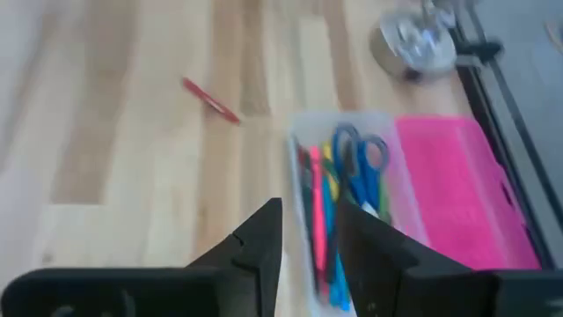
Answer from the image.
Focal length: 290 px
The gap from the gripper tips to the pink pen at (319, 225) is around 187 millimetres.
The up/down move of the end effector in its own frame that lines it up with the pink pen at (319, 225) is 107 millimetres down.
